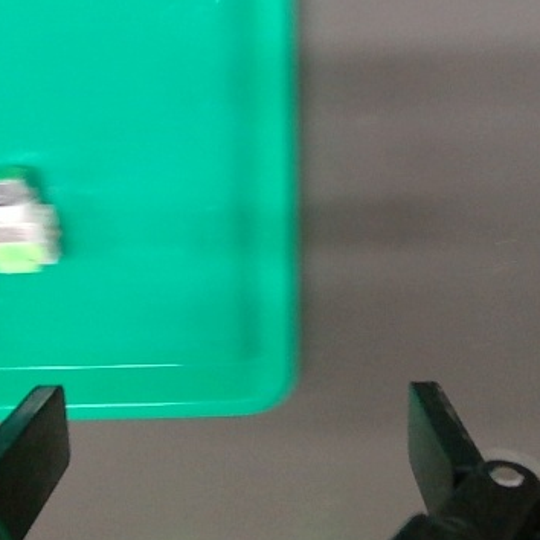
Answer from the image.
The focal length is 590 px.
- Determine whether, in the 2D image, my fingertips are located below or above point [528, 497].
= above
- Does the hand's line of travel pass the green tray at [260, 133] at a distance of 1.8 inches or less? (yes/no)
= no
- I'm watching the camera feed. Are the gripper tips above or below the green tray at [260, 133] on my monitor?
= below
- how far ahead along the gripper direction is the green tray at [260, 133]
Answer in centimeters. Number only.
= 18.4
